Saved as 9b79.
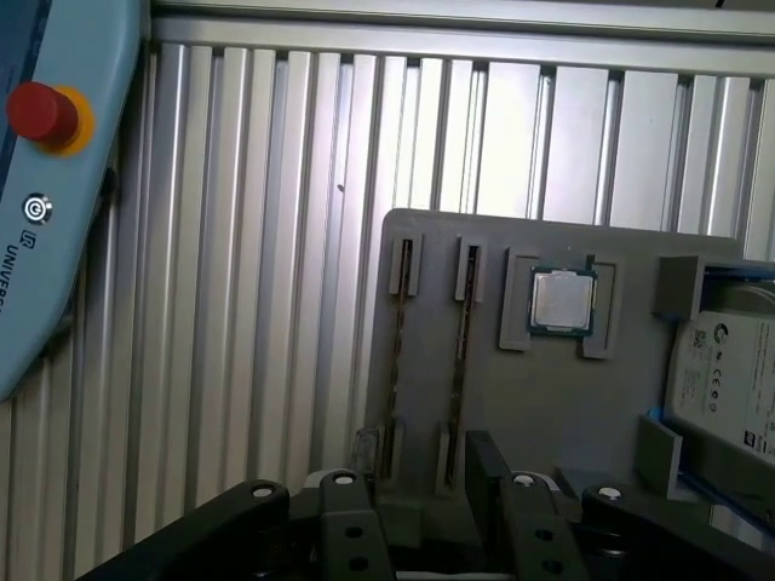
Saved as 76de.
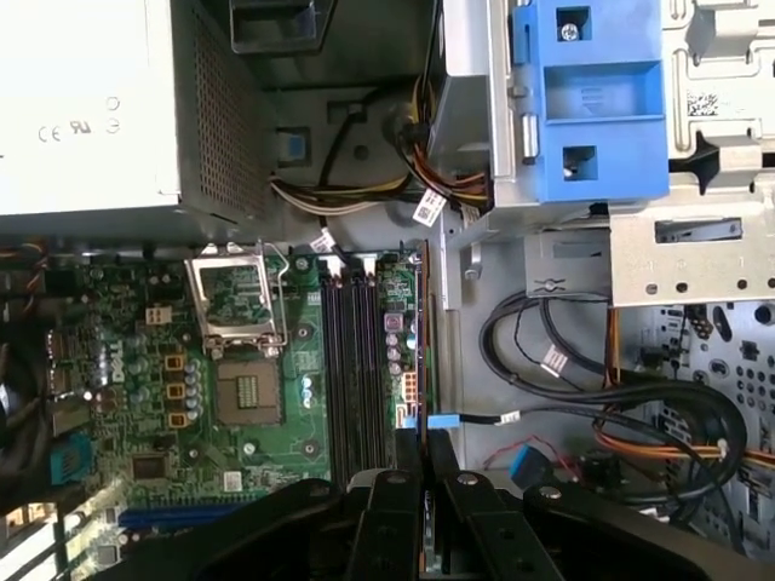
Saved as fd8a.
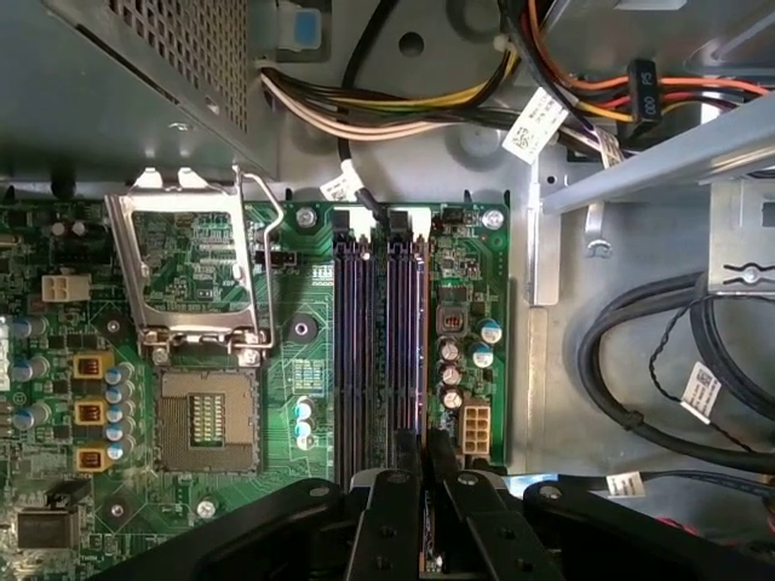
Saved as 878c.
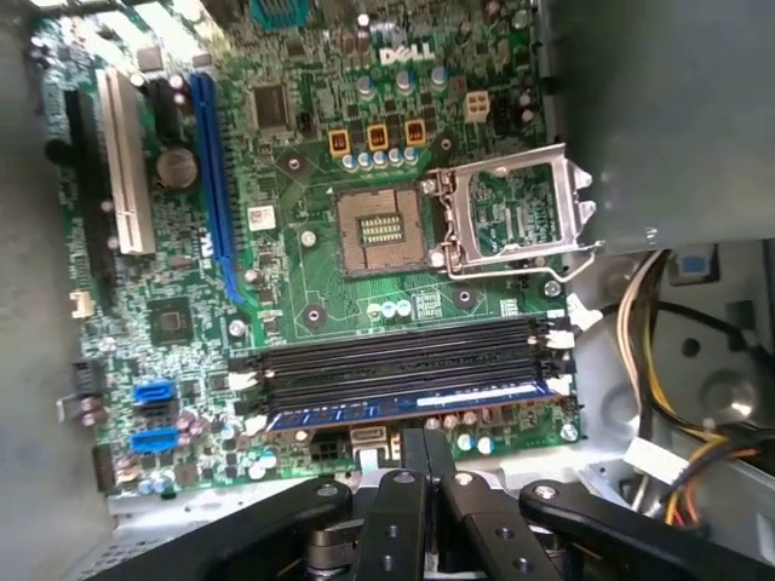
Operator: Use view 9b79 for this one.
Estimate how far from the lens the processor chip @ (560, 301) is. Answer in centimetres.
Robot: Looks like 26.5 cm.
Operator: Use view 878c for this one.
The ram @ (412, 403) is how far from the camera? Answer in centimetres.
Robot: Somewhere near 22.1 cm.
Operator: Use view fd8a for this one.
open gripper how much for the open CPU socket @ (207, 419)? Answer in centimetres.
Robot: Best guess: 4.0 cm.
